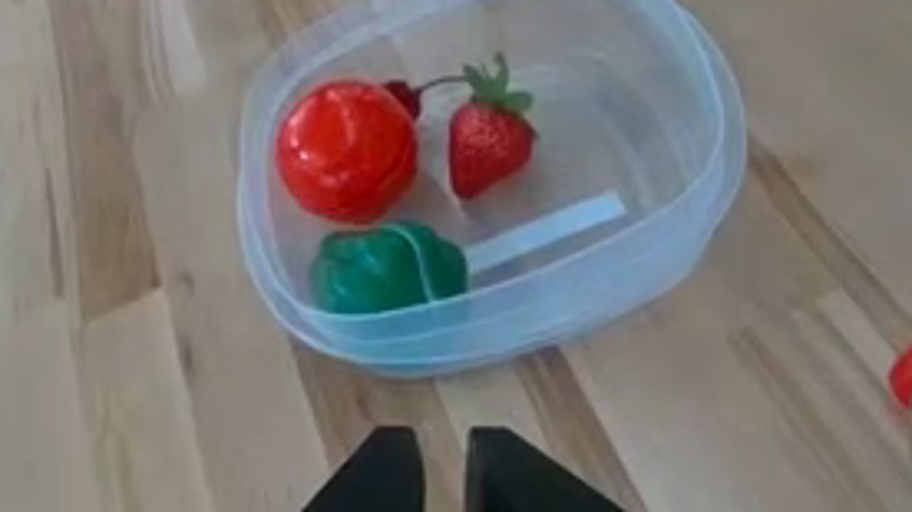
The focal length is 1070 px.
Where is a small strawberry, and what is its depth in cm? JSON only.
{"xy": [490, 127], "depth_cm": 39.5}
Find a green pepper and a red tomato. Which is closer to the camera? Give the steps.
Green pepper: pixel (388, 269), depth ≈ 35.6 cm
Red tomato: pixel (348, 137), depth ≈ 39.6 cm
Comparison: 35.6 < 39.6
Answer: green pepper
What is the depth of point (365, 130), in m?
0.397
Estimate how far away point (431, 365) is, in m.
0.358
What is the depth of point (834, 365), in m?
0.321
